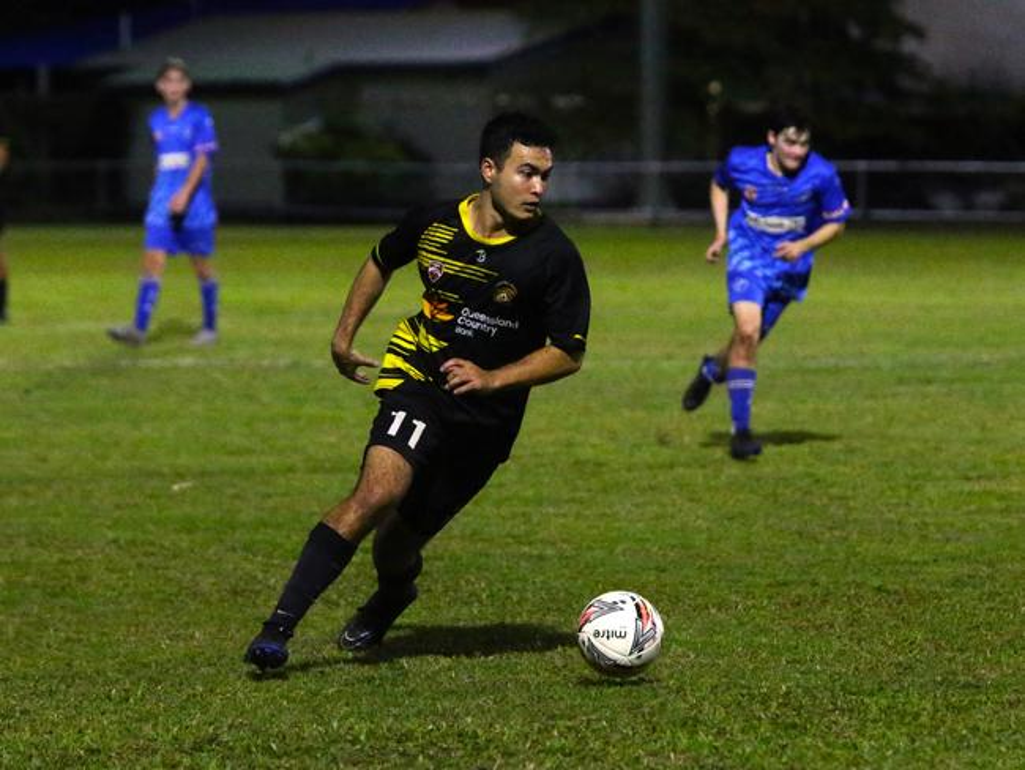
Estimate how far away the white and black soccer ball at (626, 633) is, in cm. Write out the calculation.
Opposite edges: (576, 633), (664, 633)
Real size ≈ 28.9 cm
Size in pixels = 664 − 576 = 88 px
Focal length ≈ 4280 px
Depth = focal length × real size ÷ size in pixels = 4280 × 28.9 ÷ 88 = 1405.6 cm
